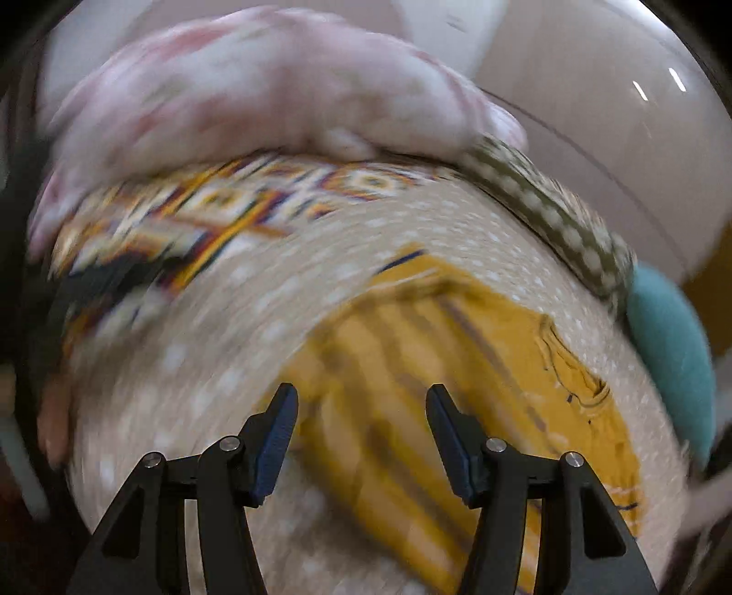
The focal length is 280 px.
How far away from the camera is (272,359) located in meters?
0.18

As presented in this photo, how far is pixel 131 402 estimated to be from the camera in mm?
122

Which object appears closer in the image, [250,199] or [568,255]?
[250,199]

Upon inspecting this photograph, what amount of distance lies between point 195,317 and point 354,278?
13.7 cm

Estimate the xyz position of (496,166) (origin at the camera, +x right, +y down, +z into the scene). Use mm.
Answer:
(265, -293, 448)

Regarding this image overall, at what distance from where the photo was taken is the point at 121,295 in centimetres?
16.0

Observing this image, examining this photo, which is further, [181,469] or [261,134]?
[261,134]

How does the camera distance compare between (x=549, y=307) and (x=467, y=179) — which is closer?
(x=549, y=307)

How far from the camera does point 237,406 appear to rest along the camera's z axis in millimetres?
153

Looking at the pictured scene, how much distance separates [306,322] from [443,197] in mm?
346

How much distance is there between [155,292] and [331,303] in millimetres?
143

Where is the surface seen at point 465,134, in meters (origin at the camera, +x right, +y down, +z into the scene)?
(0.222, -0.382, 0.474)

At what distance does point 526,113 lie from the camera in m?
1.33

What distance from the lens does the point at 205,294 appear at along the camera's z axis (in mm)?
191

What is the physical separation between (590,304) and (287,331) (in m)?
0.48

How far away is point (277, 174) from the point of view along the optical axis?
33.1 cm

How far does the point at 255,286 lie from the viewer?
0.21 m
